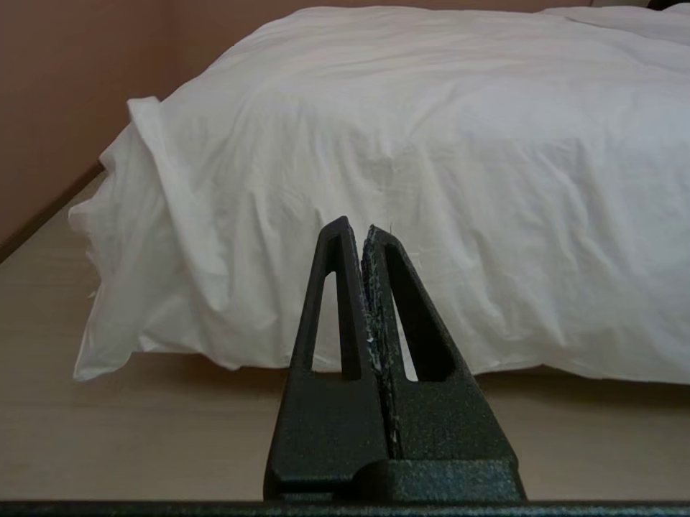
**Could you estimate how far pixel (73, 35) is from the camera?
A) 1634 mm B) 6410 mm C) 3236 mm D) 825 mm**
A

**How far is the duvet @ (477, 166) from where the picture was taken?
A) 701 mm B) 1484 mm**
A

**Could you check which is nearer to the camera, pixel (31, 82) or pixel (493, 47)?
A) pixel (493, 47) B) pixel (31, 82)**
A

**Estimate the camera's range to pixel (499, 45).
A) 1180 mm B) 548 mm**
A

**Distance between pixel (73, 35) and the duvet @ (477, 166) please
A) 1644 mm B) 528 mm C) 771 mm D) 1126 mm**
A

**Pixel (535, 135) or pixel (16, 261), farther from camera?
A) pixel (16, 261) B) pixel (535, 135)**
A

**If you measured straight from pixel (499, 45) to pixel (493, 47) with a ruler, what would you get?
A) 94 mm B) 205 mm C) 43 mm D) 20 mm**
C

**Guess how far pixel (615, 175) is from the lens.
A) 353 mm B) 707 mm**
B

